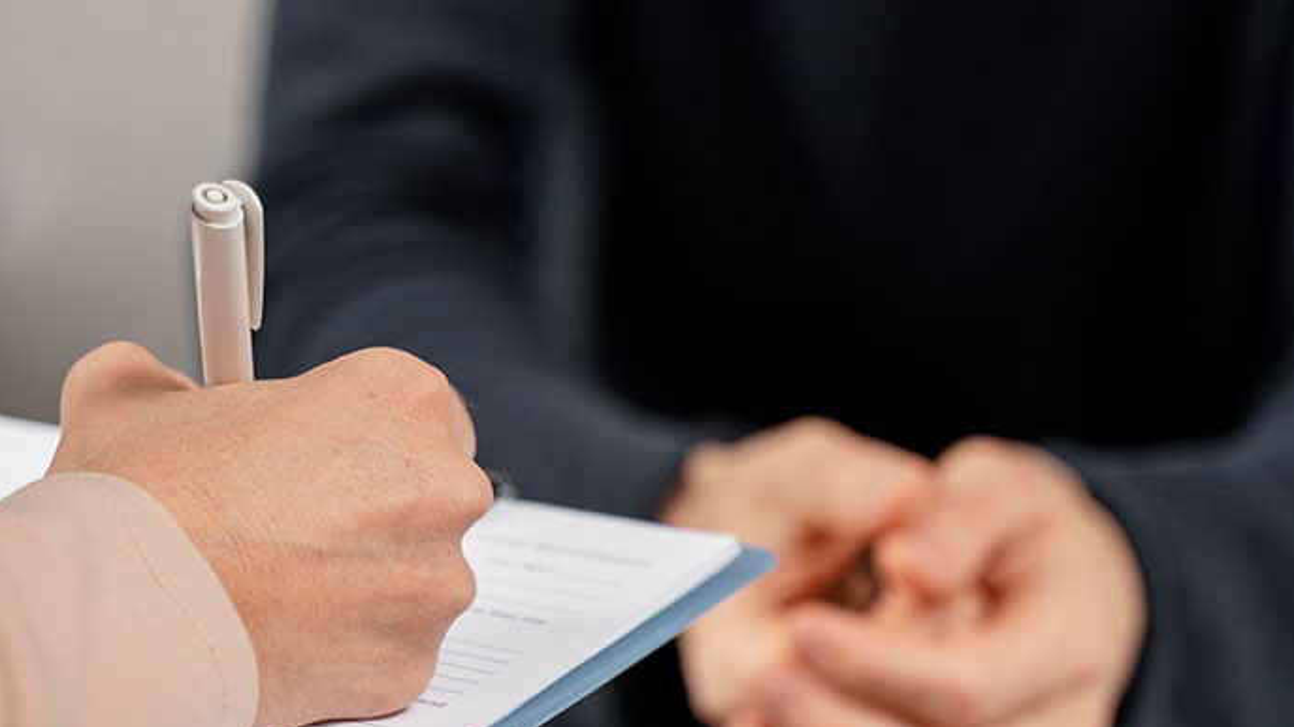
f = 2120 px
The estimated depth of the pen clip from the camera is 48.1 centimetres.
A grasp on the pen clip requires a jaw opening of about 0.4 centimetres.
